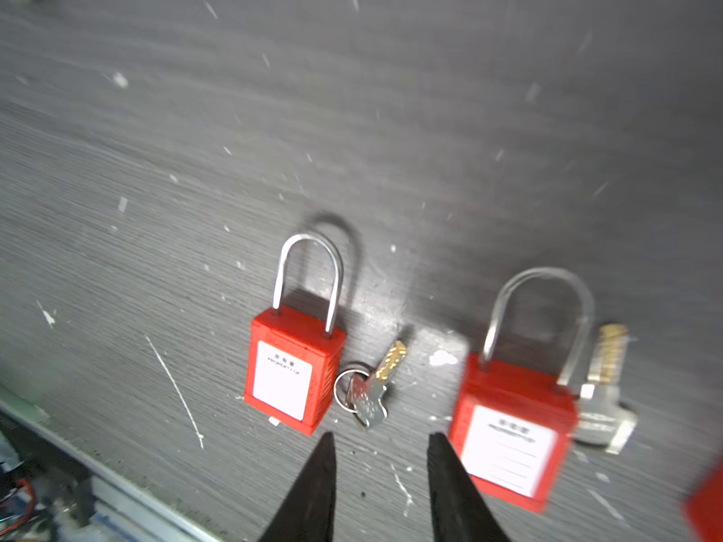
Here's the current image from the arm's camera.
Which edge of the photo, right or left, is the red padlock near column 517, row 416 nearer to?
(A) left
(B) right
(B)
Suppose the red padlock was the goal and the gripper had been traveling to the left as the camera sees it. Has it stopped short or overshot?
(A) stopped short
(B) overshot
(B)
